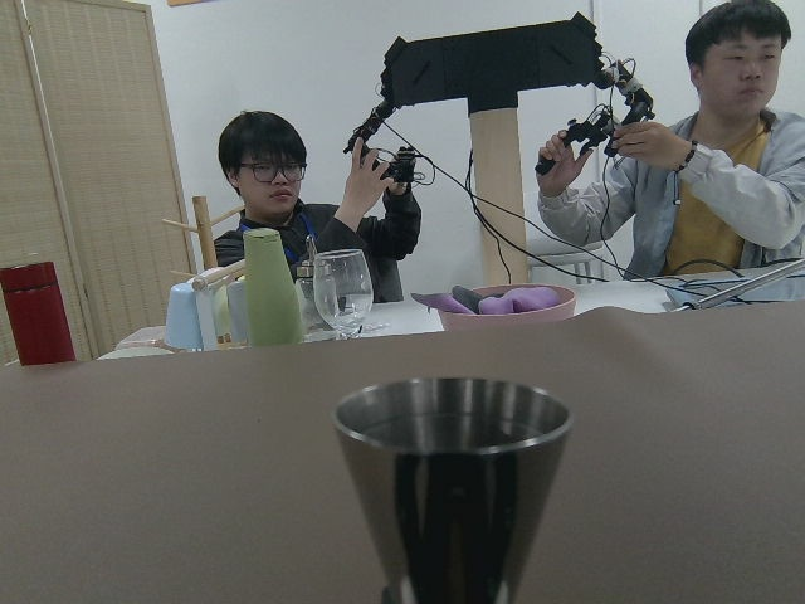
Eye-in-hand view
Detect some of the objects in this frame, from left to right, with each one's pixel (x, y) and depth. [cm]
light blue cup: [183, 330]; 82.8 cm
green vase: [273, 313]; 73.7 cm
clear wine glass: [342, 286]; 74.7 cm
purple plush toy: [533, 297]; 79.6 cm
pink basket: [565, 308]; 76.1 cm

